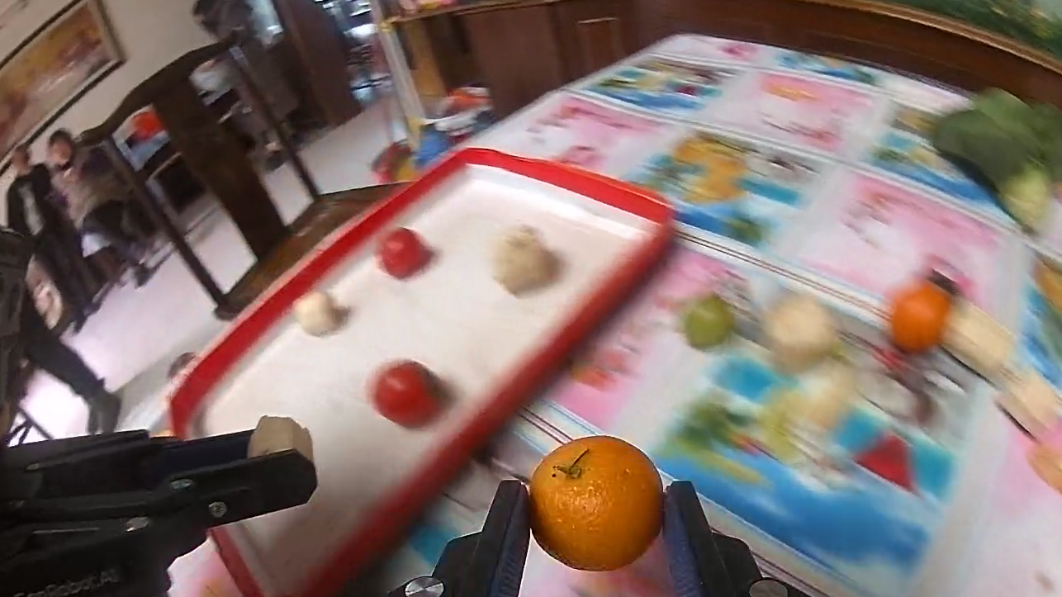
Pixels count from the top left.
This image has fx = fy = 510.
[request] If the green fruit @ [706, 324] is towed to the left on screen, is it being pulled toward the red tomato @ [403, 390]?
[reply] Yes
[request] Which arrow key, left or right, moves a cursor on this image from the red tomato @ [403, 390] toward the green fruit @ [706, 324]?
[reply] Right
